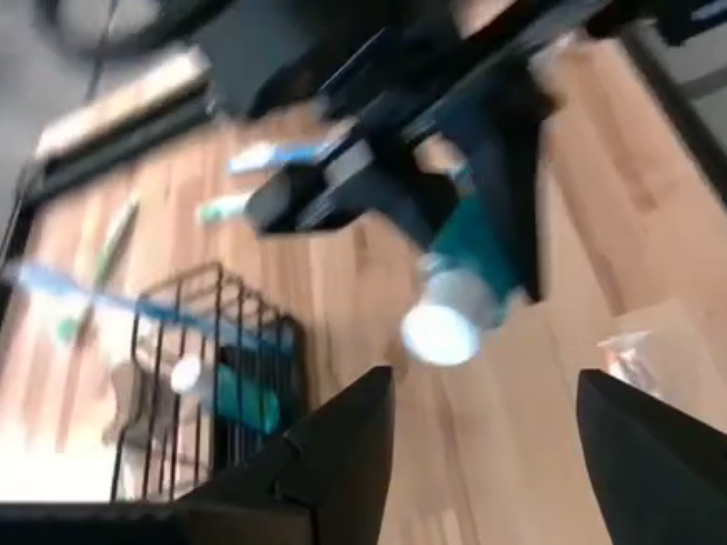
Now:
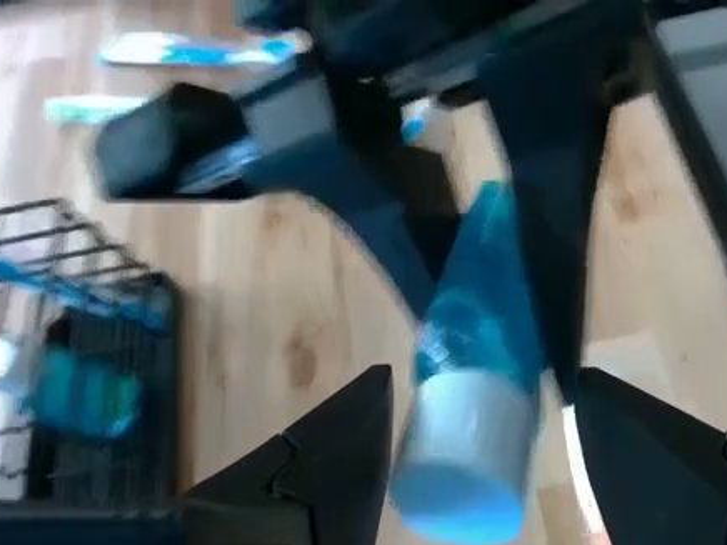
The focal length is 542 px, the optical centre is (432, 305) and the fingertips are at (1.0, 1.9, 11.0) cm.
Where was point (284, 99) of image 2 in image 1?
[346, 154]
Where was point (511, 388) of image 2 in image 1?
[481, 279]
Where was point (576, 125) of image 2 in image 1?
[489, 131]
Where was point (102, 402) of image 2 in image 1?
[257, 406]
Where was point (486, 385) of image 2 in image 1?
[464, 276]
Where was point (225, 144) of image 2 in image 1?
[320, 192]
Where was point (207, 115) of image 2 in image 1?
[305, 179]
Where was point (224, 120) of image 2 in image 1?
[315, 179]
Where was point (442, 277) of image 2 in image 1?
[439, 230]
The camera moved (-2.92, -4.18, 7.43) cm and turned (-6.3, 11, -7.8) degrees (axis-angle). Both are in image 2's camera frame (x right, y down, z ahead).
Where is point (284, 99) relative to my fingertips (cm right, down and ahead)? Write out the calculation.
Same point in image 1: (346, 154)
Lens distortion: small
With the camera's turn undone = (346, 154) rotated by (6.3, -11, 7.8) degrees = (257, 59)
Parallax in y = 59 - 99 = -40 px
Pixels from centre = 59 - 305 = -246 px
Depth = (focal length * move down - pixels from centre * move ahead) / parallax = (542 * (-4.18) - (-246) * 7.43) / (-40) = (-2265.56 - (-1827.78)) / (-40) = -437.78 / (-40) = 10.9 cm
Right of the camera = (x - centre x) * depth / focal length = (284 - 432) * 10.9 / 542 = -3.0 cm
Down from the camera = (y - centre y) * depth / focal length = (99 - 305) * 10.9 / 542 = -4.1 cm
From the fingertips = (right, down, depth) - fingertips = (-3.0, -4.1, 10.9) - (1.0, 1.9, 11.0) = (-4.0, -6.0, -0.1) cm
If I closed now, would that point be between the fingertips? no
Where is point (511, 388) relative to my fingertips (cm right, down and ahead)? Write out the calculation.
Same point in image 1: (481, 279)
Lens distortion: small
With the camera's turn undone = (481, 279) rotated by (6.3, -11, 7.8) degrees = (384, 219)
Parallax in y = 219 - 388 = -169 px
Pixels from centre = 219 - 305 = -86 px
Depth = (focal length * move down - pixels from centre * move ahead) / parallax = (542 * (-4.18) - (-86) * 7.43) / (-169) = (-2265.56 - (-638.98)) / (-169) = -1626.58 / (-169) = 9.6 cm
Right of the camera = (x - centre x) * depth / focal length = (511 - 432) * 9.6 / 542 = 1.4 cm
Down from the camera = (y - centre y) * depth / focal length = (388 - 305) * 9.6 / 542 = 1.5 cm
From the fingertips = (right, down, depth) - fingertips = (1.4, 1.5, 9.6) - (1.0, 1.9, 11.0) = (0.4, -0.4, -1.4) cm
If I closed now, would that point be between the fingertips? yes
